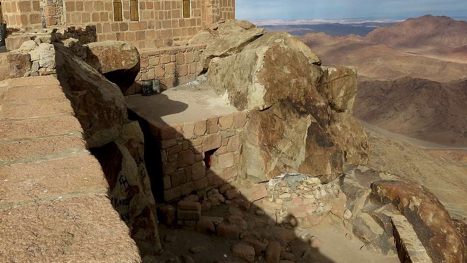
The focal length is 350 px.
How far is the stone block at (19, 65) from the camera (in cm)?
383.6
